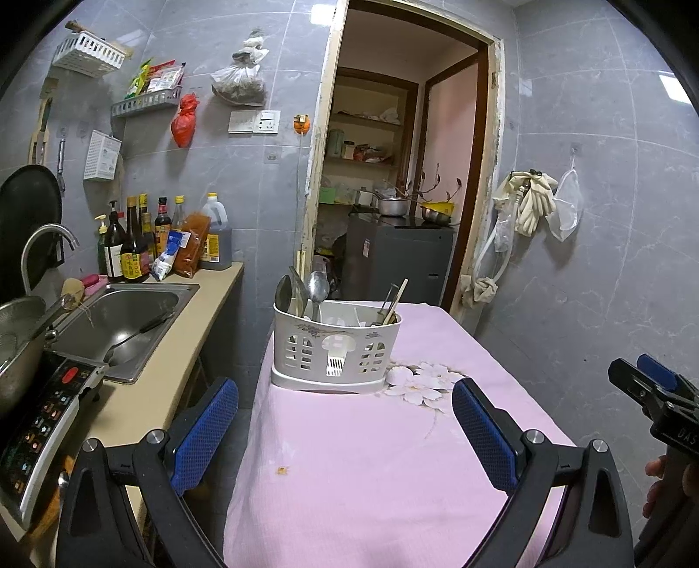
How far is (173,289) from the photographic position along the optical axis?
64.5 cm

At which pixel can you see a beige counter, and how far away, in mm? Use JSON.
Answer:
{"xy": [175, 363], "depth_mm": 391}

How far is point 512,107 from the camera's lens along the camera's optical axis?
765mm

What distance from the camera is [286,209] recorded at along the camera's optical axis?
86.6 cm

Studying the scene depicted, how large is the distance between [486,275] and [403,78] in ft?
6.055

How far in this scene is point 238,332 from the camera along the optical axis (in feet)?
3.348

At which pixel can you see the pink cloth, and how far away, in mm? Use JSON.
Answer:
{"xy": [393, 459], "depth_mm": 300}

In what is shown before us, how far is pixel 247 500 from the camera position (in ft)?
0.746

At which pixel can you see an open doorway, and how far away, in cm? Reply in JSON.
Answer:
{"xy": [393, 175], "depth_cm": 210.2}

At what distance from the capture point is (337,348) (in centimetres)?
36.8

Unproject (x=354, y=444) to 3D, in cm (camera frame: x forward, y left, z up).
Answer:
(32.0, -1.2, -18.4)

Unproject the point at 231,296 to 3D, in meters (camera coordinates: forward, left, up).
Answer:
(0.955, 0.431, 0.032)

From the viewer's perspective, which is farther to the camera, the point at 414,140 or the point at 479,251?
the point at 414,140

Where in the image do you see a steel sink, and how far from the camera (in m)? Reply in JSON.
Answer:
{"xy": [118, 319], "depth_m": 0.592}

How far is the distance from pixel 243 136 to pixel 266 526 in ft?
3.202

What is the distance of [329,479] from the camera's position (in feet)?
0.869

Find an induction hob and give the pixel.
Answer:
[39, 415]

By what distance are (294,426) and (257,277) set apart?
2.340 ft

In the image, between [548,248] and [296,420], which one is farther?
[548,248]

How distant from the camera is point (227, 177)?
2.529 ft

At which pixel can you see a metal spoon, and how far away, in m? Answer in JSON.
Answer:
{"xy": [318, 286], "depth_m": 0.430}

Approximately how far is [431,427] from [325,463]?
16.5 cm
